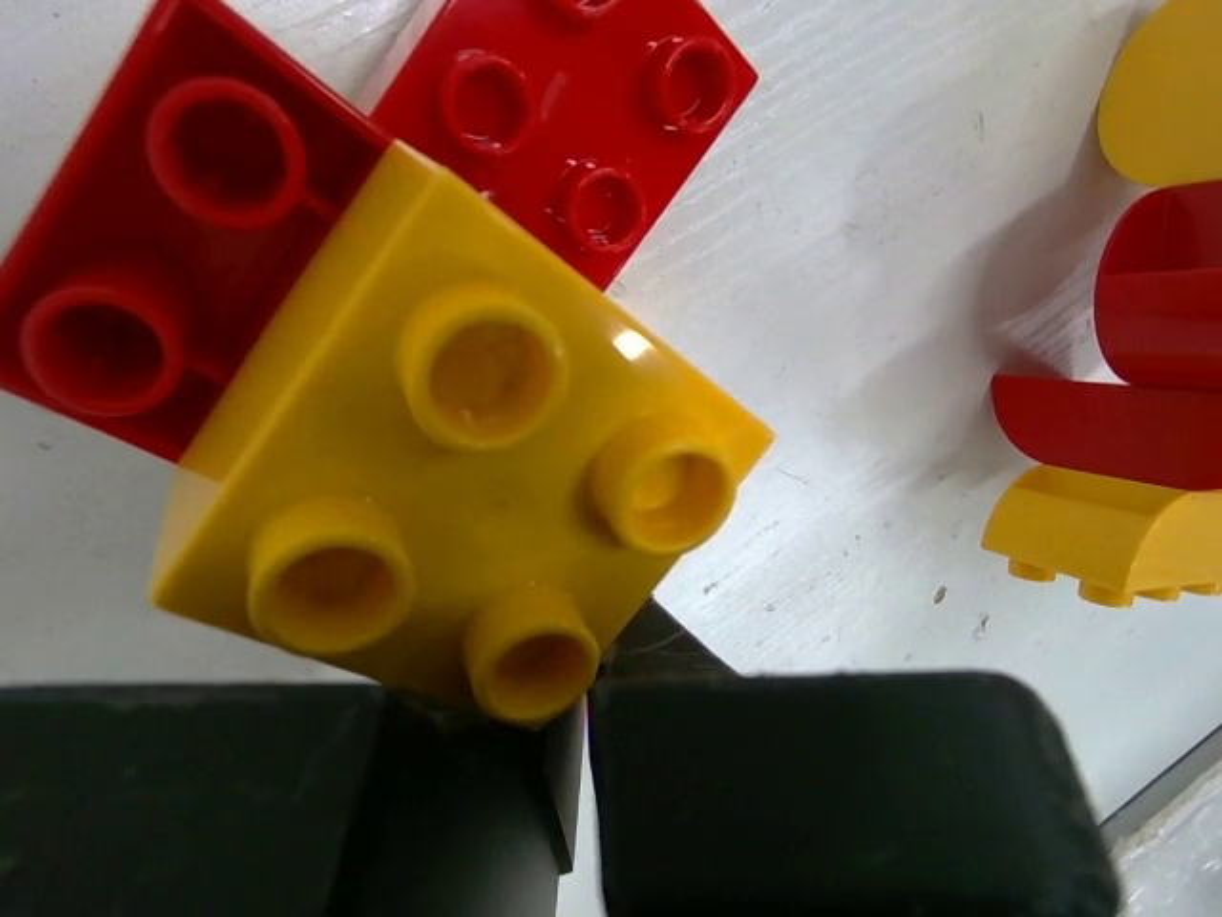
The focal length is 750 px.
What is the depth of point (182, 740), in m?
0.032
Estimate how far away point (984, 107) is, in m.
0.144
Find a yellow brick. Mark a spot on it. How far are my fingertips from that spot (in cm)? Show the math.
Where the fingertips would meet: at (587, 550), depth ≈ 14.9 cm
Yellow brick: at (1131, 539), depth ≈ 13.7 cm
Forward = object depth - fingertip depth = 13.7 - 14.9 = -1.2 cm
Right of the fingertips ≈ 10.1 cm
Down from the fingertips ≈ -0.3 cm
Distance = √(forward² + right² + down²) = √((-1.2)² + 10.1² + (-0.3)²) = 10.2 cm
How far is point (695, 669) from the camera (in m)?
0.080
